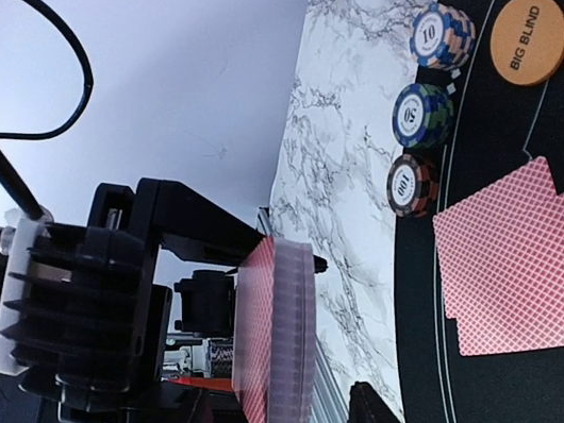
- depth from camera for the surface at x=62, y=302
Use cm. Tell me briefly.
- The z-distance from the camera to the surface at x=62, y=302 is 5.5 centimetres.
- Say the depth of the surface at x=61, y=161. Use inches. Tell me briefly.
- The surface at x=61, y=161 appears at a camera distance of 22.2 inches.
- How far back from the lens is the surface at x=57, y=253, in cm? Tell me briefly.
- The surface at x=57, y=253 lies at roughly 6.4 centimetres from the camera.
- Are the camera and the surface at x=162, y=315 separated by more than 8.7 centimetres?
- Yes.
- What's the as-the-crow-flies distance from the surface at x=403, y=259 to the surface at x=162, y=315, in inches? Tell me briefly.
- From the surface at x=403, y=259 to the surface at x=162, y=315 it is 6.4 inches.
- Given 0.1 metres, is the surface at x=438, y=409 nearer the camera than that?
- No.
